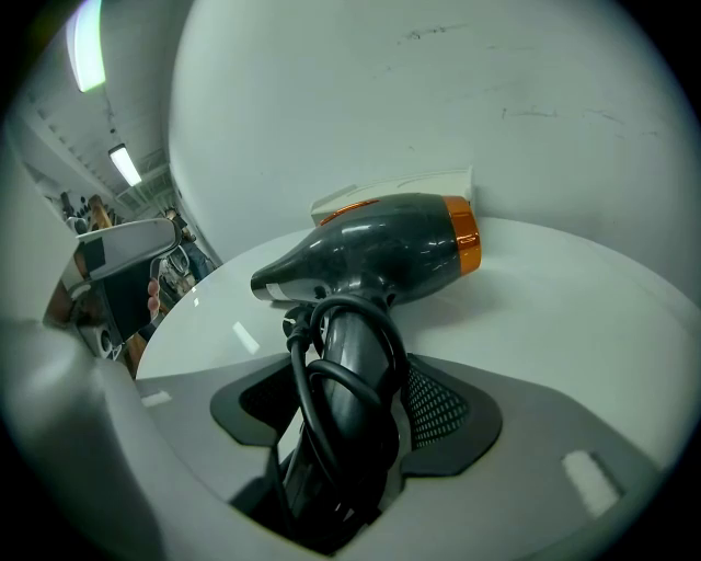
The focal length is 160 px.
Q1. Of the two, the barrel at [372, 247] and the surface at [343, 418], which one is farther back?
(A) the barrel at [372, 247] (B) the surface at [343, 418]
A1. A

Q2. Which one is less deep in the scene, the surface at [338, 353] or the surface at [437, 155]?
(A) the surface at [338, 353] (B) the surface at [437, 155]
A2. A

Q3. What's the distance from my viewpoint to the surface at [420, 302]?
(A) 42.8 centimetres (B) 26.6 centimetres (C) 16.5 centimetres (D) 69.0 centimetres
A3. C

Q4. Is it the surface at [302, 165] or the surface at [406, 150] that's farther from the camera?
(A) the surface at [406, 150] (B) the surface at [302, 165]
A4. B

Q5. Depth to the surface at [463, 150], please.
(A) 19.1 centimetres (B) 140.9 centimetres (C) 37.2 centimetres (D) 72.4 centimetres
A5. A

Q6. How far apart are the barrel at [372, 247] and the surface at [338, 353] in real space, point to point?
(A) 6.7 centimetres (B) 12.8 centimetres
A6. A

